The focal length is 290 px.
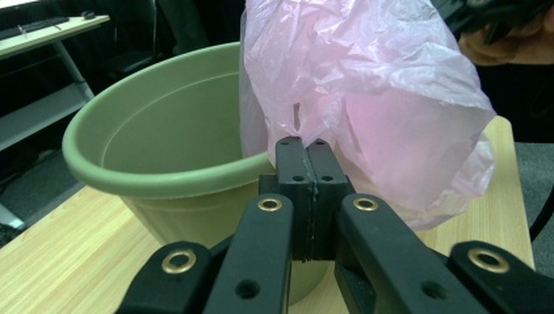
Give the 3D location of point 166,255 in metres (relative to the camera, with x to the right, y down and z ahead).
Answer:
(-0.024, 0.021, 0.061)

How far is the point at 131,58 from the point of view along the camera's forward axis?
185.1 cm

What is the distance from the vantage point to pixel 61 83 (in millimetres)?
1802

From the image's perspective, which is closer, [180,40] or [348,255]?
[348,255]

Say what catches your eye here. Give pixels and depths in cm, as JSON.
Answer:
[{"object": "pink plastic bag", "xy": [366, 97], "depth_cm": 11.8}, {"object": "green pot", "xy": [163, 157], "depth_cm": 29.7}, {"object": "wooden desk", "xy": [50, 260], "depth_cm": 36.2}]

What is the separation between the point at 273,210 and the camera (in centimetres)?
7.3

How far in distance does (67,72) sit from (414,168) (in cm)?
224.8

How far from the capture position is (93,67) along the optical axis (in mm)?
1851

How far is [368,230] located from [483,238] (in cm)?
31.6

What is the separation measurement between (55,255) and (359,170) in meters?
0.424

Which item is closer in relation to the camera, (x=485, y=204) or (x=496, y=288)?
(x=496, y=288)

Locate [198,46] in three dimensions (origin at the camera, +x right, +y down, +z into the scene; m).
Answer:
(-0.404, -0.571, 1.471)

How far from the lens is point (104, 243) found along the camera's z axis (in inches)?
14.65

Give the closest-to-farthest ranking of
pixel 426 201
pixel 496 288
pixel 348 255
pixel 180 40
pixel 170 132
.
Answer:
pixel 496 288 → pixel 348 255 → pixel 426 201 → pixel 170 132 → pixel 180 40

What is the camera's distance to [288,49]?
13.4 centimetres

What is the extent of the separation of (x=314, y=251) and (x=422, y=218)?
6.9 cm

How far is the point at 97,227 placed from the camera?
0.397 metres

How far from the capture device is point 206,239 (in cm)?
17.8
